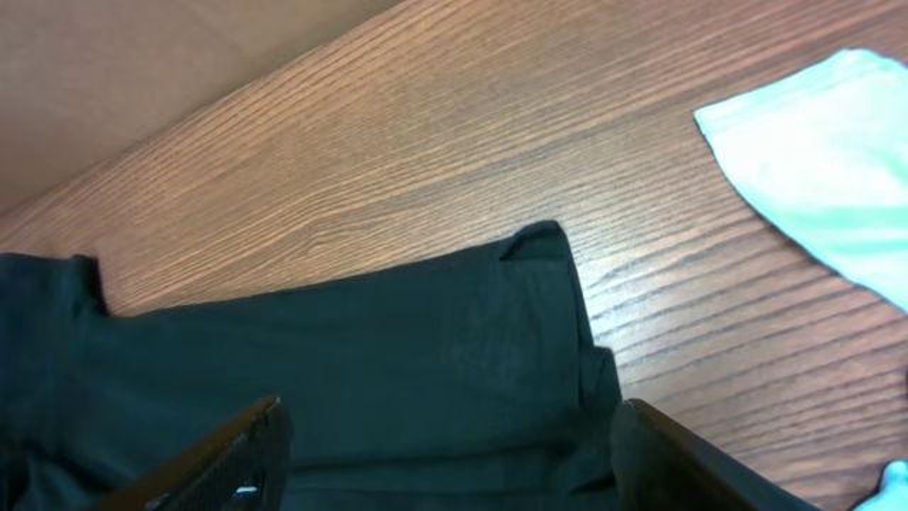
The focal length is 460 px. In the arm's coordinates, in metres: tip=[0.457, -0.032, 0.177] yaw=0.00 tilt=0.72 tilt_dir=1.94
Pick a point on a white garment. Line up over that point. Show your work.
White garment: pixel (809, 135)
Spot straight below the gripper: (549, 385)
Offset right in the picture ≈ 0.143 m
Offset up in the picture ≈ 0.130 m
Picture right, in the arm's axes = (cos(yaw), sin(yaw)) = (cos(0.00), sin(0.00)) = (1.000, 0.000)
Picture up, in the arm's axes = (-sin(yaw), cos(yaw)) = (0.000, 1.000)
Move = offset right * picture right + offset up * picture up = 0.143 * (1.000, 0.000) + 0.130 * (0.000, 1.000) = (0.143, 0.130) m
Goal = tip + move = (0.457, -0.032) + (0.143, 0.130) = (0.600, 0.098) m
Distance to move = sqrt(0.143^2 + 0.130^2) = 0.193 m
Lined up already (within 0.02 m)? 0.193 >= 0.02, so no
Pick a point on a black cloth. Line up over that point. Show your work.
Black cloth: pixel (430, 362)
Spot straight below the gripper: (549, 385)
Offset right in the picture ≈ -0.074 m
Offset up in the picture ≈ 0.013 m
Picture right, in the arm's axes = (cos(yaw), sin(yaw)) = (cos(0.00), sin(0.00)) = (1.000, 0.000)
Picture up, in the arm's axes = (-sin(yaw), cos(yaw)) = (0.000, 1.000)
Move = offset right * picture right + offset up * picture up = -0.074 * (1.000, 0.000) + 0.013 * (0.000, 1.000) = (-0.074, 0.013) m
Goal = tip + move = (0.457, -0.032) + (-0.074, 0.013) = (0.383, -0.019) m
Distance to move = sqrt((-0.074)^2 + 0.013^2) = 0.075 m
Lined up already (within 0.02 m)? 0.075 >= 0.02, so no
